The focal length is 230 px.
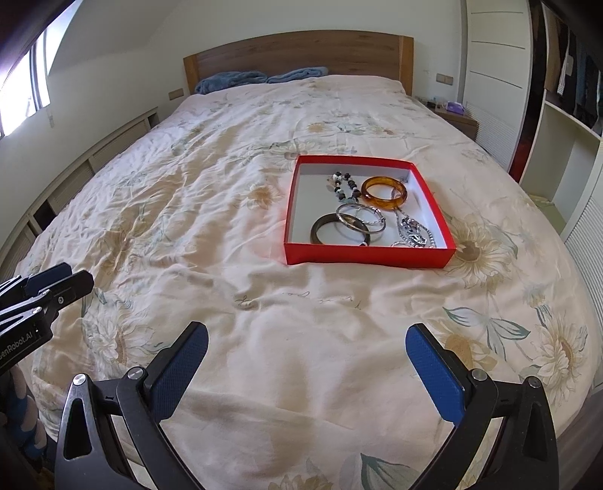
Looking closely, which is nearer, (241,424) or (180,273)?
(241,424)

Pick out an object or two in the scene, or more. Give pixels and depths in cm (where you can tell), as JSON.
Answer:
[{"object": "wooden headboard", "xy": [302, 53]}, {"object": "amber bangle", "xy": [384, 193]}, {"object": "nightstand", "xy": [456, 117], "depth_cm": 122.7}, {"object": "silver chain", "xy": [414, 232]}, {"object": "white wardrobe", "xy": [497, 75]}, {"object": "cream sunflower quilt", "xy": [225, 226], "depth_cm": 33.5}]

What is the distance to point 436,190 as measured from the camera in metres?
0.354

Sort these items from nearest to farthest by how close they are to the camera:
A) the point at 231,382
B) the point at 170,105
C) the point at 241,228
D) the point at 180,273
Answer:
the point at 231,382, the point at 180,273, the point at 241,228, the point at 170,105

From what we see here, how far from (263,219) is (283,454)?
296 mm

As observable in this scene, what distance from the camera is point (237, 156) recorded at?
0.497 meters

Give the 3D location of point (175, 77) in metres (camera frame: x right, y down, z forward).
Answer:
(-1.201, -1.631, 1.376)

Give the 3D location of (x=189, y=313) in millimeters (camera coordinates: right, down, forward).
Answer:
(-128, 62, 226)

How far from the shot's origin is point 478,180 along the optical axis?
360mm

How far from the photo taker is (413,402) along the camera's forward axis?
149mm

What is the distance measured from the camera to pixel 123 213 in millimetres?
359

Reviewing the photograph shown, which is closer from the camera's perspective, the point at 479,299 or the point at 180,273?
the point at 479,299

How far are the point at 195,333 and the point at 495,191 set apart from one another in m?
0.512

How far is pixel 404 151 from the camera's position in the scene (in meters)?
0.445

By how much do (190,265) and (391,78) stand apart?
1.941 m

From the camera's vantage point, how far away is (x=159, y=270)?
28.4 cm

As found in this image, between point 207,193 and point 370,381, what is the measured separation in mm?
412

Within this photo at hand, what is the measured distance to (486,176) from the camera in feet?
1.205
